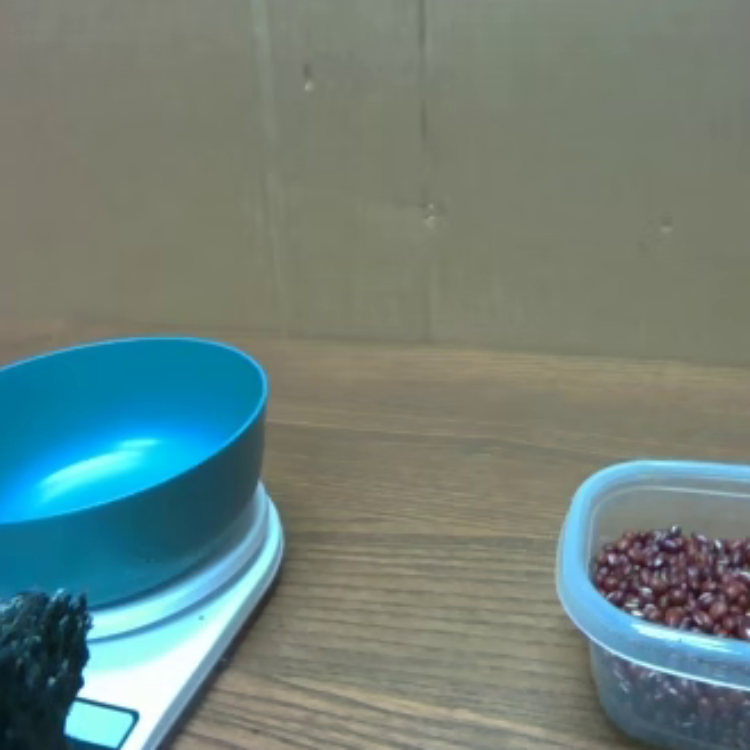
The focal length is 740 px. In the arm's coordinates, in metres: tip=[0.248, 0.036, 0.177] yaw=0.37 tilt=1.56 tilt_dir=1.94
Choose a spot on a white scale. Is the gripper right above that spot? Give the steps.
White scale: at (162, 637)
Where the gripper would land: below the image
Error right in the image ≈ -0.128 m
Error up in the image ≈ 0.167 m
Image right, in the arm's axes = (cos(yaw), sin(yaw)) = (cos(0.37), sin(0.37)) = (0.932, 0.362)
Image up, in the arm's axes = (-sin(yaw), cos(yaw)) = (-0.362, 0.932)
Move = error right * image right + error up * image up = -0.128 * (0.932, 0.362) + 0.167 * (-0.362, 0.932) = (-0.180, 0.109) m
New position = tip + move = (0.248, 0.036) + (-0.180, 0.109) = (0.068, 0.145) m
Length of the move = sqrt((-0.180)^2 + 0.109^2) = 0.210 m
Lined up (within 0.02 m)? 0.210 >= 0.02, so no
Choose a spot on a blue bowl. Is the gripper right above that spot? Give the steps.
Blue bowl: at (67, 477)
Where the gripper would land: below the image
Error right in the image ≈ -0.210 m
Error up in the image ≈ 0.260 m
Image right, in the arm's axes = (cos(yaw), sin(yaw)) = (cos(0.37), sin(0.37)) = (0.932, 0.362)
Image up, in the arm's axes = (-sin(yaw), cos(yaw)) = (-0.362, 0.932)
Move = error right * image right + error up * image up = -0.210 * (0.932, 0.362) + 0.260 * (-0.362, 0.932) = (-0.290, 0.166) m
New position = tip + move = (0.248, 0.036) + (-0.290, 0.166) = (-0.042, 0.202) m
Length of the move = sqrt((-0.290)^2 + 0.166^2) = 0.334 m
Lined up (within 0.02 m)? 0.334 >= 0.02, so no
